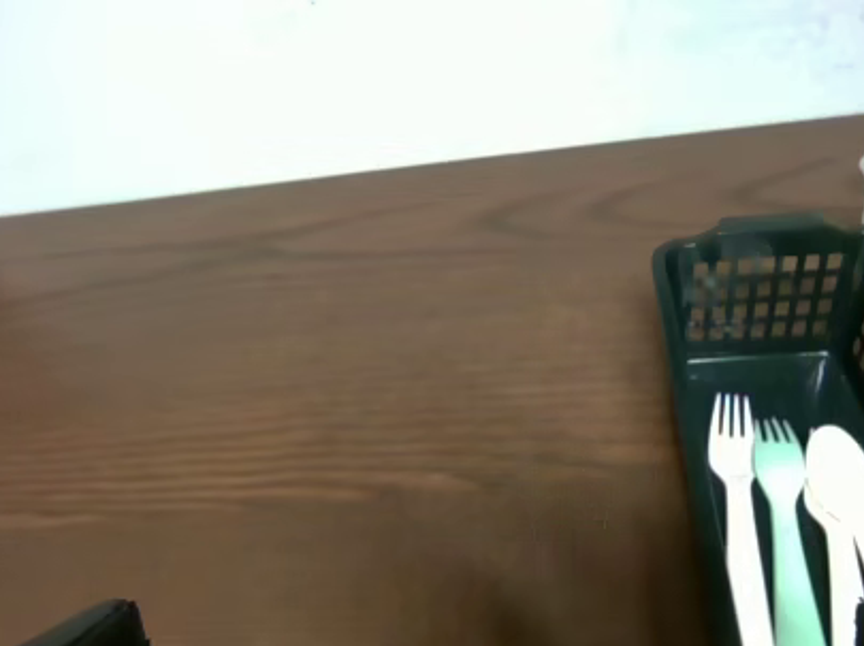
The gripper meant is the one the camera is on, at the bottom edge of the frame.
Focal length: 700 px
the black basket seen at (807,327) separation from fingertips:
359 millimetres
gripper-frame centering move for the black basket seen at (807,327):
right: 168 millimetres / down: 76 millimetres
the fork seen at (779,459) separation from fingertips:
300 millimetres
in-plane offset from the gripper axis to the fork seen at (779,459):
right: 136 millimetres / down: 123 millimetres
